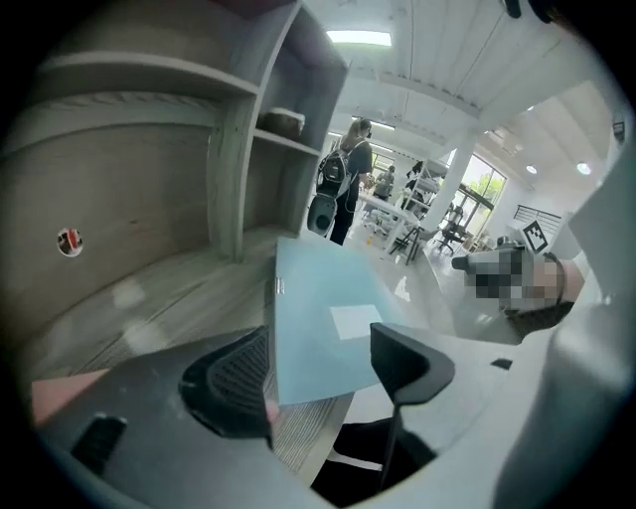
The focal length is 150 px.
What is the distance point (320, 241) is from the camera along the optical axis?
1.744 feet

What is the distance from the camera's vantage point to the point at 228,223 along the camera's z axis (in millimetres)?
286

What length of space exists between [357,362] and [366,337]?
0.141 ft

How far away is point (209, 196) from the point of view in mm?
288

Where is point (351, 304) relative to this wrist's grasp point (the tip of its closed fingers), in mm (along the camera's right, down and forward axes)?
(49, 35, 134)

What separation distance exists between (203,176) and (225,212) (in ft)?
0.328

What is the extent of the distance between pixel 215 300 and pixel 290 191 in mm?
396

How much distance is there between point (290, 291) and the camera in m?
0.232

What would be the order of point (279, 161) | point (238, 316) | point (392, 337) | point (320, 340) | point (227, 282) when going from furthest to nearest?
point (279, 161), point (227, 282), point (238, 316), point (320, 340), point (392, 337)

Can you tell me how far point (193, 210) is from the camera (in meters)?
0.273

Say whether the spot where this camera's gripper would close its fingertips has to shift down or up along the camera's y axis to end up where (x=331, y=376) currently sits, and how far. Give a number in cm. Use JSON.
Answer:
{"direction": "down", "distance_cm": 8.7}

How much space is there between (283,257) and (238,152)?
0.699ft

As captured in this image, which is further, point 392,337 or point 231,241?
point 231,241

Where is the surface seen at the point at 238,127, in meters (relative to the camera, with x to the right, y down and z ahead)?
(-0.129, -0.206, 0.187)

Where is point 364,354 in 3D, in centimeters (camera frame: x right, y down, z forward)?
(6.2, 13.6, 17.3)

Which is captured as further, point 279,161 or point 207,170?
point 279,161

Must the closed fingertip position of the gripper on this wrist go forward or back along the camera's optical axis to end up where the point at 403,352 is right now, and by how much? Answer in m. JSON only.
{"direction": "back", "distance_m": 0.058}

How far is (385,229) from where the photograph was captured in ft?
10.713

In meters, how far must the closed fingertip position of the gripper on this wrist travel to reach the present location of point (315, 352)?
0.086

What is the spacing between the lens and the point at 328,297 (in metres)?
0.245

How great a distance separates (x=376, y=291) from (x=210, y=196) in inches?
16.47

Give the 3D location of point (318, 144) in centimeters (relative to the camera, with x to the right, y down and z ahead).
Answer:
(0.3, -31.6, 38.2)

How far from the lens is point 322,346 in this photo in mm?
171

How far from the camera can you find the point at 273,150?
387 millimetres

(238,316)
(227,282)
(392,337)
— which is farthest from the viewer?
(227,282)

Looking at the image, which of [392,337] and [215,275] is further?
[215,275]
